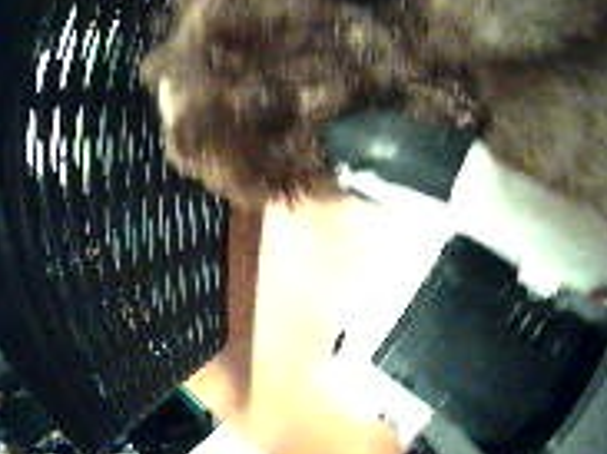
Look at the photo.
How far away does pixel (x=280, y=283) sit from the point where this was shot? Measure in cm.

approx. 14.8 centimeters

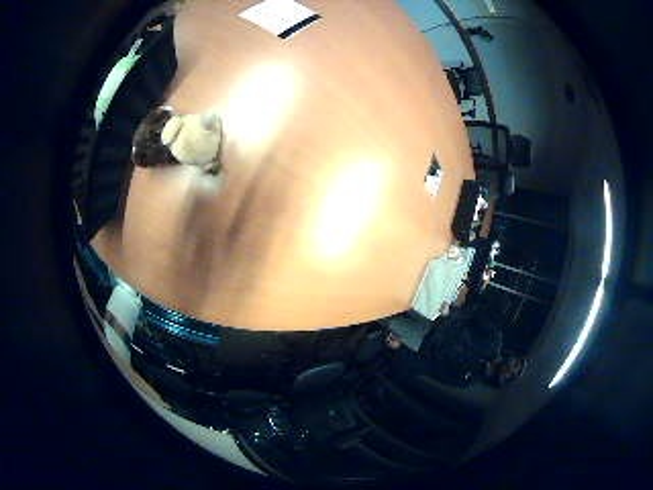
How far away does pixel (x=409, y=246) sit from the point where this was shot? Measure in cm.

approx. 60.4 centimeters

